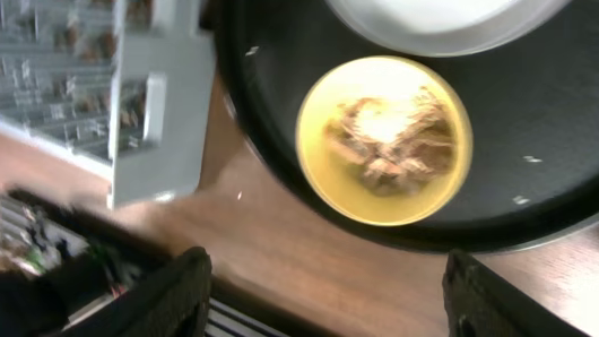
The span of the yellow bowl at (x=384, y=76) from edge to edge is 12.4 cm.
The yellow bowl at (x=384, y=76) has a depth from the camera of 27.0 cm.
